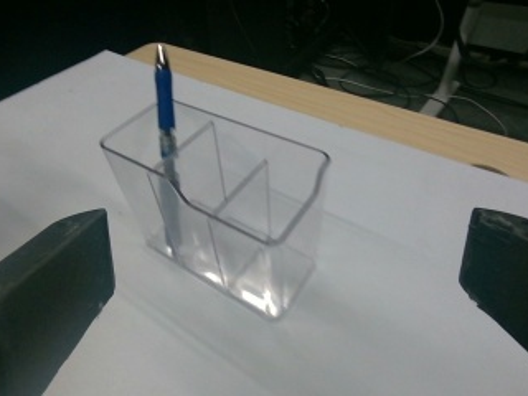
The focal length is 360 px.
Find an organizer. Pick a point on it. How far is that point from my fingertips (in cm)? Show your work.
Where the fingertips would meet: at (279, 225), depth ~ 11.2 cm
Organizer: at (220, 223), depth ~ 18.3 cm
Ahead = object depth - fingertip depth = 18.3 - 11.2 = 7.1 cm
Right of the fingertips ~ -2.5 cm
Down from the fingertips ~ 0.4 cm
Straight-line distance = sqrt(ahead**2 + right**2 + down**2) = sqrt(7.1**2 + (-2.5)**2 + 0.4**2) = 7.5 cm
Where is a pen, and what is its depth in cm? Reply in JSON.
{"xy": [164, 75], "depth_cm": 23.0}
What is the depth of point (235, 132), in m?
0.22
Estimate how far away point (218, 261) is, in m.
0.21
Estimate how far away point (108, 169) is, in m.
0.35
